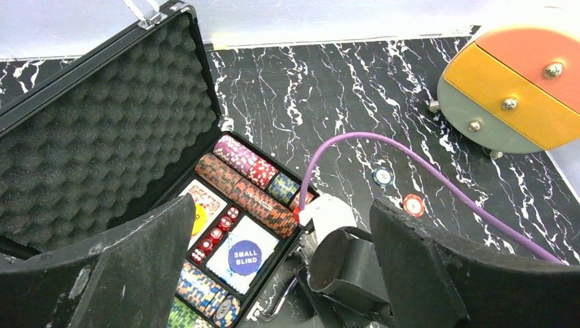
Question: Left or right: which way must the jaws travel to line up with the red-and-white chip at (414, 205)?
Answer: right

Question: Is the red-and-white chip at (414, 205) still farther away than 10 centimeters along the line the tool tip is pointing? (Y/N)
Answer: Y

